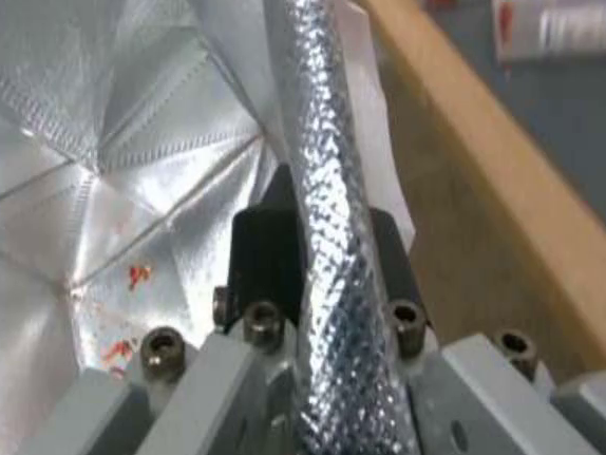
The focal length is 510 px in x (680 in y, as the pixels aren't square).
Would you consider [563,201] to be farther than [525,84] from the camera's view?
No

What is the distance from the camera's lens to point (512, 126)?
343 mm

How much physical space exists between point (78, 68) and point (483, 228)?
0.251m

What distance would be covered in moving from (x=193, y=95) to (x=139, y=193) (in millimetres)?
56

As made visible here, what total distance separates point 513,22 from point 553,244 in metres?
0.119

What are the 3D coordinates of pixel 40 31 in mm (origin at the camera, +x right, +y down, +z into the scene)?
(-136, -76, 249)

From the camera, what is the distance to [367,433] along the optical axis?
0.090m

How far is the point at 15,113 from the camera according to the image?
0.265 m

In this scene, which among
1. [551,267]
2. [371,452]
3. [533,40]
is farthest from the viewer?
[533,40]

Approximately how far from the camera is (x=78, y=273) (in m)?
0.294

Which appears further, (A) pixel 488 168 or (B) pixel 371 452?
(A) pixel 488 168

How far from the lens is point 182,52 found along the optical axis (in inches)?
10.96

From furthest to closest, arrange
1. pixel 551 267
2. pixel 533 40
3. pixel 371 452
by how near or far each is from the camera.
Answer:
pixel 533 40 → pixel 551 267 → pixel 371 452

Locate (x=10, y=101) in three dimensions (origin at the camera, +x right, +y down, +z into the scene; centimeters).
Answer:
(-15.8, -5.0, 25.9)

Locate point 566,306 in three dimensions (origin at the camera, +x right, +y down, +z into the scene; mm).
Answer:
(132, 29, 270)

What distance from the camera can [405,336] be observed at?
101 millimetres

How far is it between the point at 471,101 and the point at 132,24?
0.233m

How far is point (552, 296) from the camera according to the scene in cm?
27.9

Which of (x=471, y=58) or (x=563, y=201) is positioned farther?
(x=471, y=58)

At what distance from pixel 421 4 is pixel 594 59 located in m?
0.138

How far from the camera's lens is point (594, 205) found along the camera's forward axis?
0.295 m

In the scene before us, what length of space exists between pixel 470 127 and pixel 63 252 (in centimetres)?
26.9

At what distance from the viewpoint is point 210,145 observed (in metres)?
0.300
